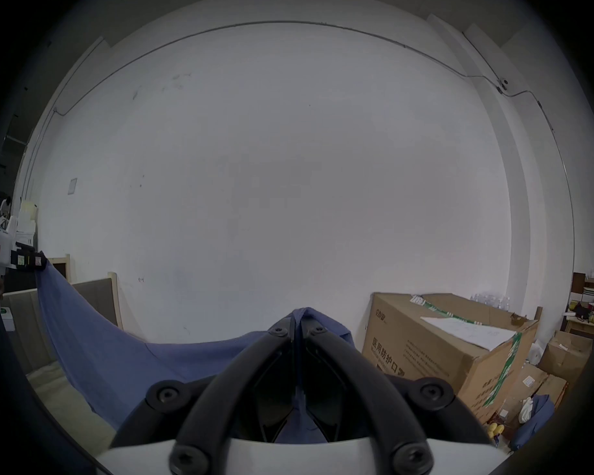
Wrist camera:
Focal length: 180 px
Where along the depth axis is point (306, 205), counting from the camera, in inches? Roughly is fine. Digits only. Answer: 32
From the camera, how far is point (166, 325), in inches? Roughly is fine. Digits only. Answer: 31
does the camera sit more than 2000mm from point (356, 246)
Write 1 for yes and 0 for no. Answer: 0
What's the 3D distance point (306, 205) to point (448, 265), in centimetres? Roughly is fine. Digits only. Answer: 88
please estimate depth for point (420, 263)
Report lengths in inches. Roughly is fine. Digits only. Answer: 32
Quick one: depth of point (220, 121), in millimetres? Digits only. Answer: 833
